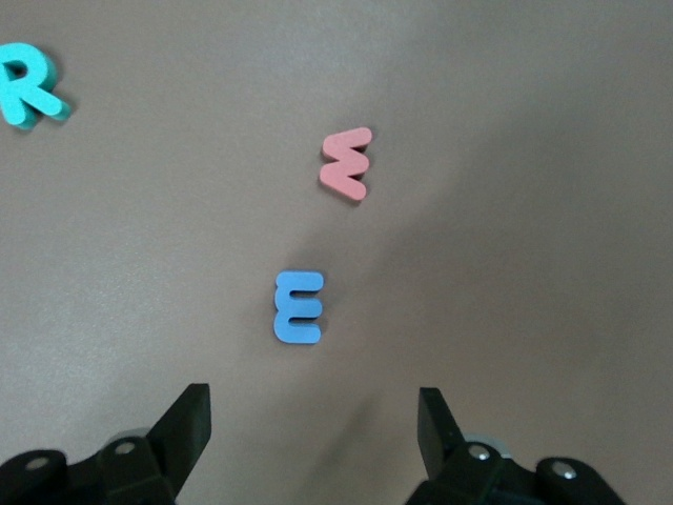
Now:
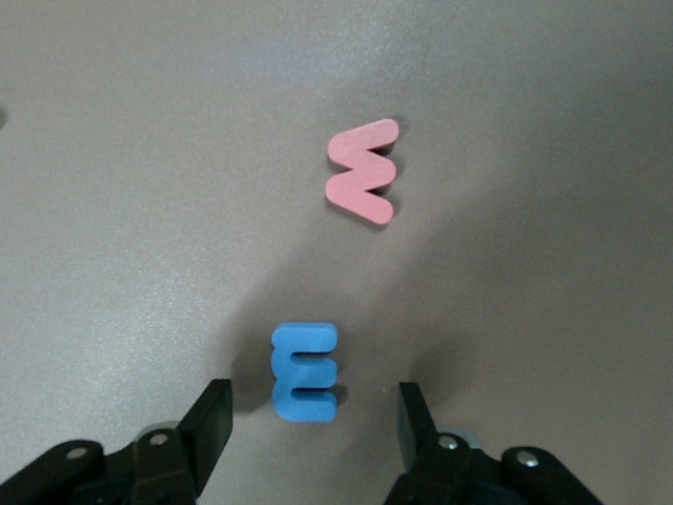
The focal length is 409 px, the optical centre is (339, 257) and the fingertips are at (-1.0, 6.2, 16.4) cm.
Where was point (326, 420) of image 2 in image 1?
[313, 342]
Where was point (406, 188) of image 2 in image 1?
[375, 176]
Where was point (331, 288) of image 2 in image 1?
[319, 245]
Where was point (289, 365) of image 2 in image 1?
[288, 300]
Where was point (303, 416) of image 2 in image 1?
[296, 338]
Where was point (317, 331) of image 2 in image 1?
[309, 277]
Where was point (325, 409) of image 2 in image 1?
[313, 333]
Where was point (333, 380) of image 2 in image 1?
[320, 311]
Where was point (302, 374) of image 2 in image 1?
[297, 307]
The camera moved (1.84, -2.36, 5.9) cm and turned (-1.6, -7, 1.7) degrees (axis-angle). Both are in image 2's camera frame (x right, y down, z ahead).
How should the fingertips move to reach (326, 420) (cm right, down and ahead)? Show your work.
In image 1: (313, 342)
Lens distortion: small
Corrected for the turn = (313, 342) rotated by (1.6, 7, -1.7) degrees = (365, 330)
Parallax in y = 330 - 420 = -90 px
Pixels from centre = 330 - 257 = 73 px
Depth = (focal length * move down - pixels from centre * move ahead) / parallax = (409 * (-2.36) - 73 * 5.9) / (-90) = (-965.24 - 430.7) / (-90) = -1395.94 / (-90) = 15.5 cm
Right of the camera = (x - centre x) * depth / focal length = (326 - 339) * 15.5 / 409 = -0.5 cm
Down from the camera = (y - centre y) * depth / focal length = (420 - 257) * 15.5 / 409 = 6.2 cm
From the fingertips = (right, down, depth) - fingertips = (-0.5, 6.2, 15.5) - (-1.0, 6.2, 16.4) = (0.5, 0.0, -0.9) cm
Would closing now pinch that exact spot? yes
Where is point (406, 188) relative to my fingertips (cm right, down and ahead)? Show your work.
In image 1: (375, 176)
Lens distortion: small
Corrected for the turn = (375, 176) rotated by (1.6, 7, -1.7) degrees = (424, 161)
Parallax in y = 161 - 188 = -27 px
Pixels from centre = 161 - 257 = -96 px
Depth = (focal length * move down - pixels from centre * move ahead) / parallax = (409 * (-2.36) - (-96) * 5.9) / (-27) = (-965.24 - (-566.4)) / (-27) = -398.84 / (-27) = 14.8 cm
Right of the camera = (x - centre x) * depth / focal length = (406 - 339) * 14.8 / 409 = 2.4 cm
Down from the camera = (y - centre y) * depth / focal length = (188 - 257) * 14.8 / 409 = -2.5 cm
From the fingertips = (right, down, depth) - fingertips = (2.4, -2.5, 14.8) - (-1.0, 6.2, 16.4) = (3.4, -8.7, -1.6) cm
Would closing now pinch that exact spot? no
